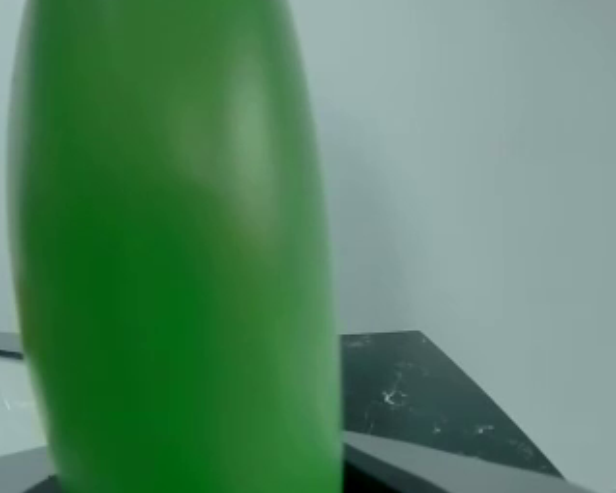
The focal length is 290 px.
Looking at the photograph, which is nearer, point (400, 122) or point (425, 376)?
point (425, 376)

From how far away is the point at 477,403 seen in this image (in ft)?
0.602

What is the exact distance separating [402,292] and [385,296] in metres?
0.024

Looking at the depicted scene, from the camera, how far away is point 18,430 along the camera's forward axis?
223 mm

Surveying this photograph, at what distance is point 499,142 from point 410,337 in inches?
11.52

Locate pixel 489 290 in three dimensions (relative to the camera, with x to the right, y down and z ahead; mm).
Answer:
(249, 54, 381)

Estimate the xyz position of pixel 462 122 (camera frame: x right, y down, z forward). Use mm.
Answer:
(215, -170, 388)

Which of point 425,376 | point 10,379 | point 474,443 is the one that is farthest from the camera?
point 10,379

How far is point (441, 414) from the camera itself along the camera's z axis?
0.572 ft

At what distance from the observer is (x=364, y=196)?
0.393 m

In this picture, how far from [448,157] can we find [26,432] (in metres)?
0.682

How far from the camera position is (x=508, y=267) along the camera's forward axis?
0.381 m

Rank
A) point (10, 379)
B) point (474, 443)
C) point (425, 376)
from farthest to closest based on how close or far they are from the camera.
point (10, 379)
point (425, 376)
point (474, 443)

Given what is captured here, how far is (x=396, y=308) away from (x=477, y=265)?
0.124m

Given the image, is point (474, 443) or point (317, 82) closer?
point (474, 443)

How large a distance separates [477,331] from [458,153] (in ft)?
0.779

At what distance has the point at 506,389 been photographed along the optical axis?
378 mm

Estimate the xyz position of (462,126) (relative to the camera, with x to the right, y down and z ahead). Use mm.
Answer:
(214, -164, 388)

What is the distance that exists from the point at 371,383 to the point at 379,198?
241 millimetres

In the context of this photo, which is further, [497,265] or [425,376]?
[497,265]

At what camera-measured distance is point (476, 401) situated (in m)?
0.186

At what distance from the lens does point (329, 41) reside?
400 mm

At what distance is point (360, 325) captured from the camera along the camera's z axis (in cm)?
38.6
